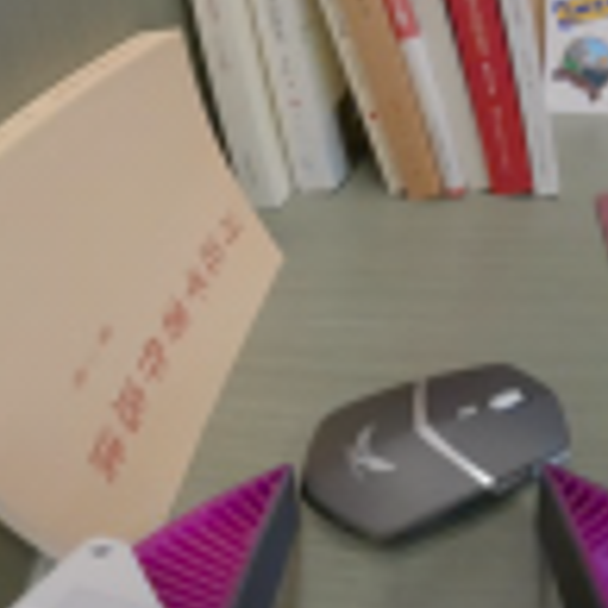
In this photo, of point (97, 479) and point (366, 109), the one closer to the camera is point (97, 479).
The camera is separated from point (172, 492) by 22.3 centimetres.
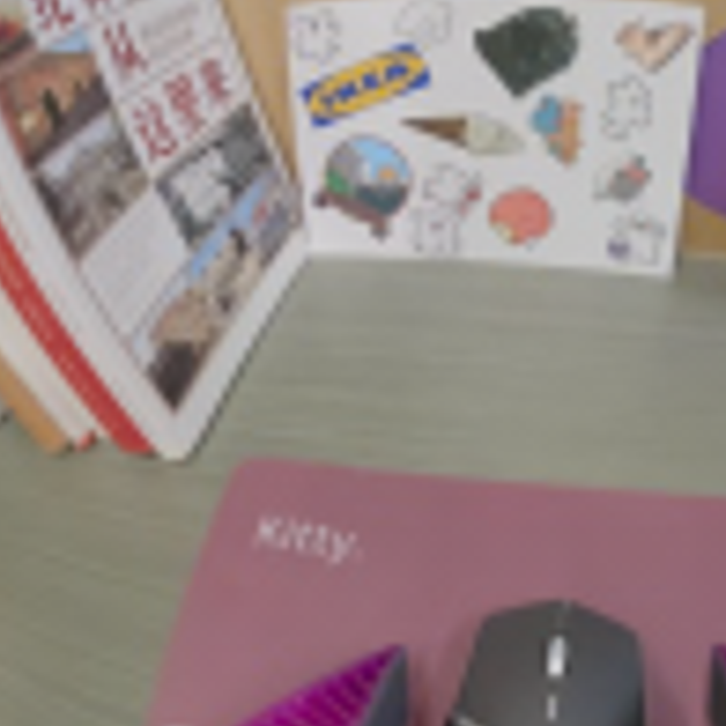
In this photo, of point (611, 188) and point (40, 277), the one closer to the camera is point (40, 277).
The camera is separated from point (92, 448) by 31.4 centimetres.
